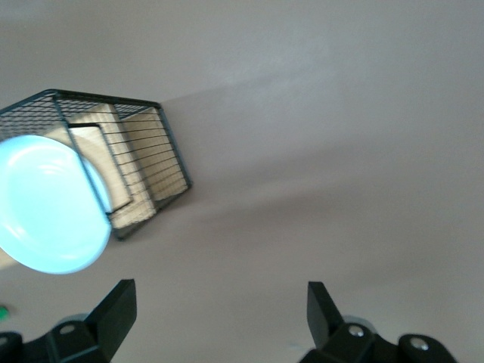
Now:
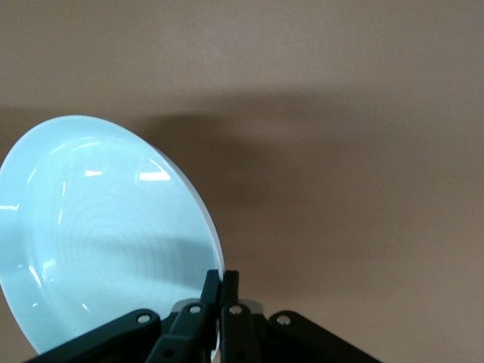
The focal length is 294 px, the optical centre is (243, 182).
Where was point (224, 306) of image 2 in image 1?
on the gripper
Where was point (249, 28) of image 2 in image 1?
out of view
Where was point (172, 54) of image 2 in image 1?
[332, 10]
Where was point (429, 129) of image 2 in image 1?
out of view
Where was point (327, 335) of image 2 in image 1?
on the gripper
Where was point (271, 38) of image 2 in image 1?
out of view
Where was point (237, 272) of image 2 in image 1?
on the gripper
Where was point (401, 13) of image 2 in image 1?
out of view
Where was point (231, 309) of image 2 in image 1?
on the gripper
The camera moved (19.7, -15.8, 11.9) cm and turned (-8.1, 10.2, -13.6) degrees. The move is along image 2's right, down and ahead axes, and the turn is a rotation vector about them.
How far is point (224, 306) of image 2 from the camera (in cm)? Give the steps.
Match in image 1: it moves with the camera, so can't triangulate
Estimated depth ≈ 12.0 cm
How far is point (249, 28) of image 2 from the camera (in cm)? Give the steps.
Match in image 1: out of view, so can't triangulate
Estimated depth ≈ 29.5 cm
